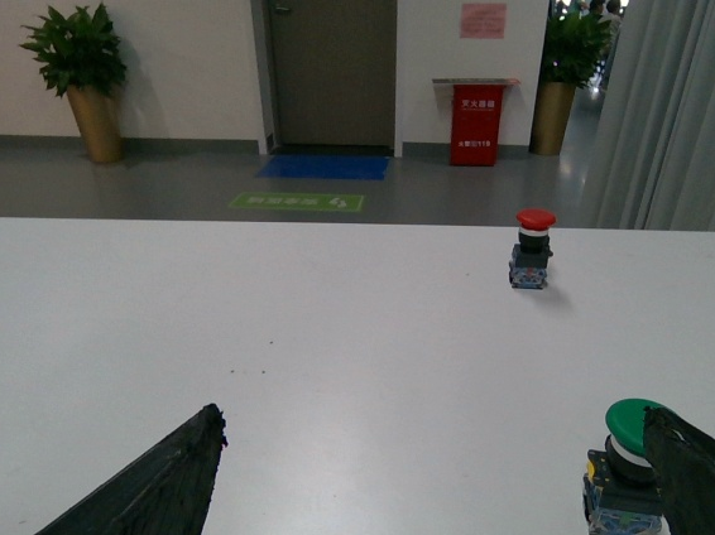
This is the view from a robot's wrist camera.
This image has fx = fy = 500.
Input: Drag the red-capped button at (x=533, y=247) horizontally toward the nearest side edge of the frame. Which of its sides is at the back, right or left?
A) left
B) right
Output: A
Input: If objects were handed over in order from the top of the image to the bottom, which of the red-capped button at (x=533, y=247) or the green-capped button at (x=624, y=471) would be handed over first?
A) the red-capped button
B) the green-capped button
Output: A
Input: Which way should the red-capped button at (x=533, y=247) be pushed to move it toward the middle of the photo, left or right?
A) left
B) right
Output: A
